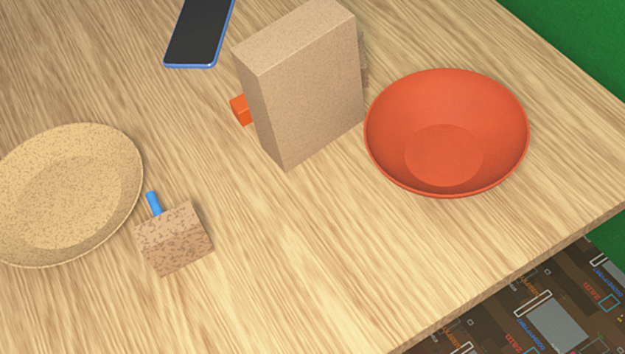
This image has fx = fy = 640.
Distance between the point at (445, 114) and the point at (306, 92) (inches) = 7.0
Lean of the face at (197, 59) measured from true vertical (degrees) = 90
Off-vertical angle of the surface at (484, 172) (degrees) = 51
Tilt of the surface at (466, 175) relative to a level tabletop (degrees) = 1
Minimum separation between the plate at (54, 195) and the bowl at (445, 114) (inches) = 10.1
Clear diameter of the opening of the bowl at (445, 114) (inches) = 6.6
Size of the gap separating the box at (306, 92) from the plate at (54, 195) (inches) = 5.4
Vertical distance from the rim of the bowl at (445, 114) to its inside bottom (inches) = 1.9
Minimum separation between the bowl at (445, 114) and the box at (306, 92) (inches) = 0.8
